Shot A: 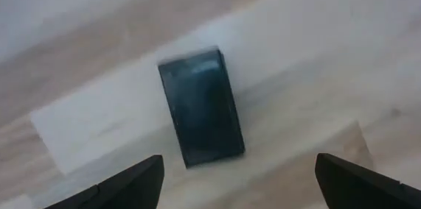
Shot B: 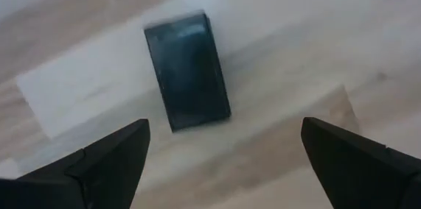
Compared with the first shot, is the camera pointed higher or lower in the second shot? lower
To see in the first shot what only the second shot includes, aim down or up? down
